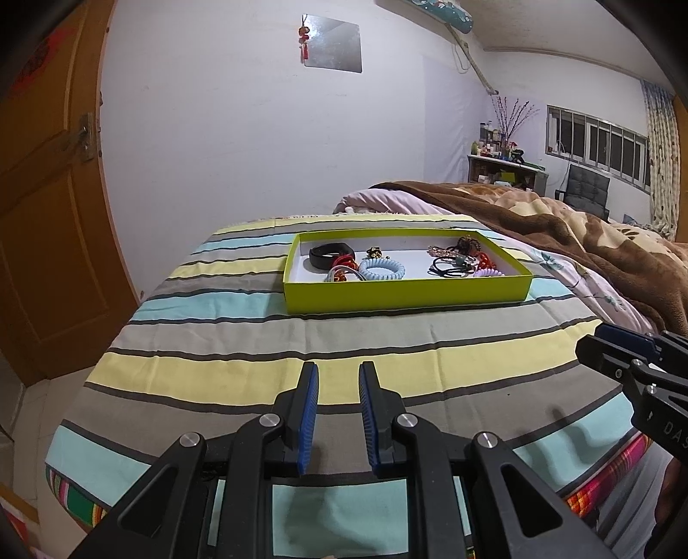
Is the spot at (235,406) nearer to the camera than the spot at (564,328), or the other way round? The spot at (235,406)
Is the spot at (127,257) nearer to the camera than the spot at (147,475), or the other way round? The spot at (147,475)
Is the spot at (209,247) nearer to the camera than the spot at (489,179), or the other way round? The spot at (209,247)
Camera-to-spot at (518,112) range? 66.2 inches
